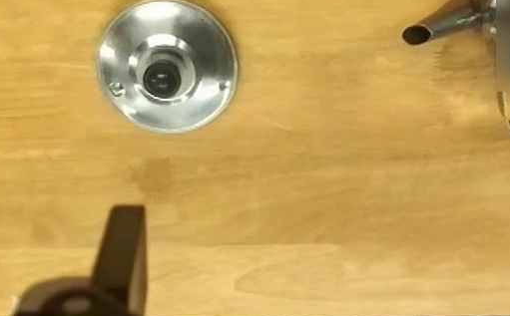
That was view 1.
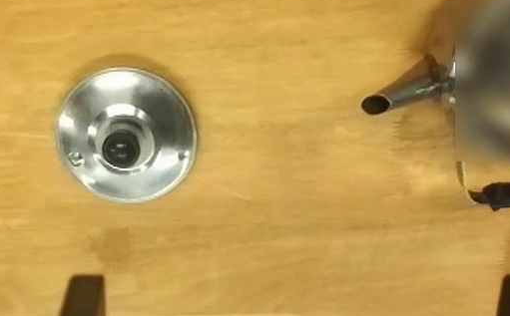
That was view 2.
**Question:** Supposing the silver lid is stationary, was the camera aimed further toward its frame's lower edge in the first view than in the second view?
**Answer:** Yes.

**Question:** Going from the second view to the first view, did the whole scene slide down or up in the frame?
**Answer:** Up.

